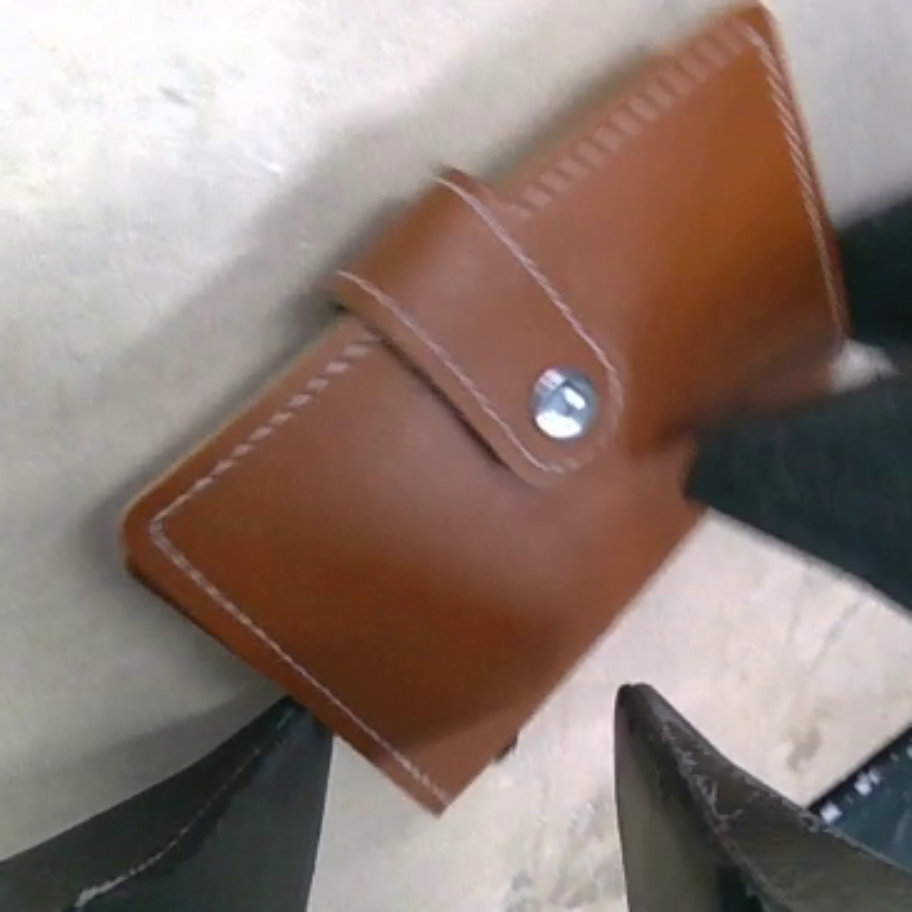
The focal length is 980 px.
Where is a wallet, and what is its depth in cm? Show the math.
Position in the image: (443, 503)
Endpoints: (274, 678), (791, 98)
Apparent span = √((791 - 274)² + (678 - 98)²) = 777 px
Actual span ≈ 10.4 cm
Distance from the camera = focal length · actual span / apparent span = 980 · 10.4 / 777 = 13.1 cm
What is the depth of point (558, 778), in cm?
19.9
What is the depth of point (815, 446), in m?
0.122
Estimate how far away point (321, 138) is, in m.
0.119
